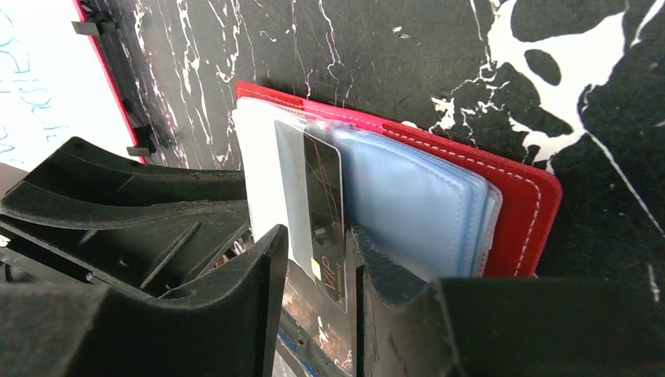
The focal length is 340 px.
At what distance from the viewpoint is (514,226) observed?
0.304ft

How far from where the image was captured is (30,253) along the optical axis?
0.569 ft

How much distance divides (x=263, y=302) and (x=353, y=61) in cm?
8.6

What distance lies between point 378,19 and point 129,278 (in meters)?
0.181

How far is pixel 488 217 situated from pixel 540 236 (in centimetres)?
1.3

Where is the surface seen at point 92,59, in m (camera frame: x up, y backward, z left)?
(0.153, -0.388, 0.278)

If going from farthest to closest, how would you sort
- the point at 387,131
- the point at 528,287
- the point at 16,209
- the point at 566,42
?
the point at 16,209
the point at 387,131
the point at 566,42
the point at 528,287

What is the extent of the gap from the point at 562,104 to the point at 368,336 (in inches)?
2.78

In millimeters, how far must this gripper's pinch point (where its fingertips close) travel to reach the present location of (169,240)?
97

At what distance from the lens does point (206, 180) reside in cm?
22.1

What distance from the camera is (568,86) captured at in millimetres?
74

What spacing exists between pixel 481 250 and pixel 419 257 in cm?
2.2

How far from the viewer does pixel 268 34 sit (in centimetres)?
15.4

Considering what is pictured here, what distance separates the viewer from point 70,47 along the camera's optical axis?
0.378 m

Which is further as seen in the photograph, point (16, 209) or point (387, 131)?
point (16, 209)

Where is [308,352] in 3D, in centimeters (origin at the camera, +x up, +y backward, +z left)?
(-14.5, -30.7, 2.2)

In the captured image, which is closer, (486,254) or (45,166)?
(486,254)

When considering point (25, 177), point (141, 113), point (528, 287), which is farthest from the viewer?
point (141, 113)

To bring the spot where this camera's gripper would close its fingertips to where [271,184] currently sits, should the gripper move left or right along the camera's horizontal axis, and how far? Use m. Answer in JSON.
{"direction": "left", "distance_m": 0.023}

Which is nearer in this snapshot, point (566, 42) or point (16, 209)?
point (566, 42)

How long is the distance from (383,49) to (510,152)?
5.0 cm

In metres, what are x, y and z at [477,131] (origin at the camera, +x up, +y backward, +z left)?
(0.017, -0.094, -0.040)

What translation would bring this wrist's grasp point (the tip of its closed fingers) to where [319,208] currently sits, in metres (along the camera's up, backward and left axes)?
(0.010, 0.000, -0.002)

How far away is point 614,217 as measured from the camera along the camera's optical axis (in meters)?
0.077

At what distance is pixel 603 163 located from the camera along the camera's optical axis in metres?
0.075

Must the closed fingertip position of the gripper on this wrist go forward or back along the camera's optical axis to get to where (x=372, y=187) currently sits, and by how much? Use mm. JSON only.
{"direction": "back", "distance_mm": 26}

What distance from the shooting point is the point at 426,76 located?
100 millimetres
